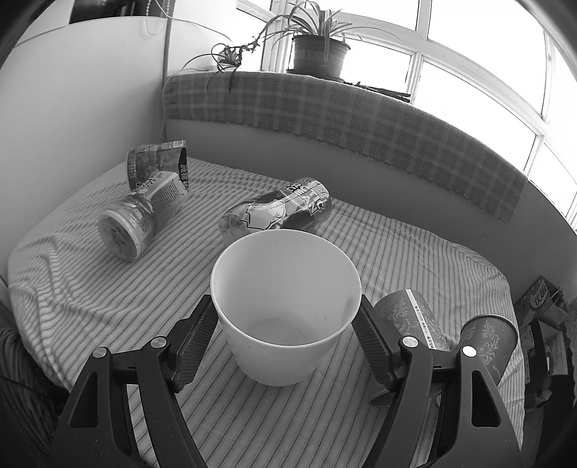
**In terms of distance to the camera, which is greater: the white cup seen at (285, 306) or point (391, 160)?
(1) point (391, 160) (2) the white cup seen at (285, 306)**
1

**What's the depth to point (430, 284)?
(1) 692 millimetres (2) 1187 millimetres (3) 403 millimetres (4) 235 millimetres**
4

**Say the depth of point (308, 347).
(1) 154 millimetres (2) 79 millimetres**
2

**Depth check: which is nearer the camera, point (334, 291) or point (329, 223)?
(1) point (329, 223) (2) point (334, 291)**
2

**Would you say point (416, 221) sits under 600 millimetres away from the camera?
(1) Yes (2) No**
1

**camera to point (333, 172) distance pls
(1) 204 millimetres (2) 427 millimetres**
2

